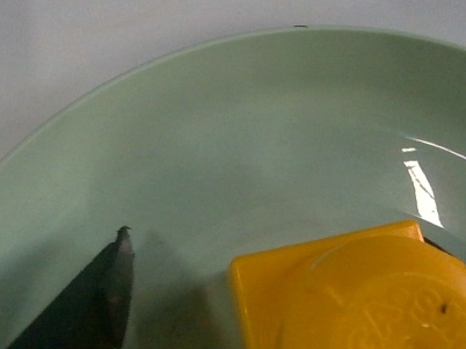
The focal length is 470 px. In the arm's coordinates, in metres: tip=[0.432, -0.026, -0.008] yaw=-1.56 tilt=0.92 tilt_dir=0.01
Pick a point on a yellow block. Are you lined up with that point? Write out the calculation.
Yellow block: pixel (370, 326)
Where the gripper would land, going straight down: (265, 262)
Offset right in the picture ≈ 0.011 m
Offset up in the picture ≈ -0.014 m
Picture right, in the arm's axes = (cos(yaw), sin(yaw)) = (cos(-1.56), sin(-1.56)) = (0.011, -1.000)
Picture up, in the arm's axes = (-sin(yaw), cos(yaw)) = (1.000, 0.011)
Move = offset right × picture right + offset up × picture up = 0.011 × (0.011, -1.000) + (-0.014) × (1.000, 0.011) = (-0.014, -0.011) m
Goal = tip + move = (0.432, -0.026) + (-0.014, -0.011) = (0.418, -0.037) m
Length of the move = √((-0.014)² + (-0.011)²) = 0.018 m
Lined up (within 0.02 m)? 0.018 < 0.02, so yes
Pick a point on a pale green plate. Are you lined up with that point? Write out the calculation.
Pale green plate: pixel (239, 145)
Where the gripper would land, going straight down: (265, 262)
Offset right in the picture ≈ -0.005 m
Offset up in the picture ≈ 0.029 m
Picture right, in the arm's axes = (cos(yaw), sin(yaw)) = (cos(-1.56), sin(-1.56)) = (0.011, -1.000)
Picture up, in the arm's axes = (-sin(yaw), cos(yaw)) = (1.000, 0.011)
Move = offset right × picture right + offset up × picture up = -0.005 × (0.011, -1.000) + 0.029 × (1.000, 0.011) = (0.029, 0.005) m
Goal = tip + move = (0.432, -0.026) + (0.029, 0.005) = (0.461, -0.021) m
Length of the move = √(0.029² + 0.005²) = 0.029 m
Lined up (within 0.02 m)? 0.029 ≥ 0.02, so no
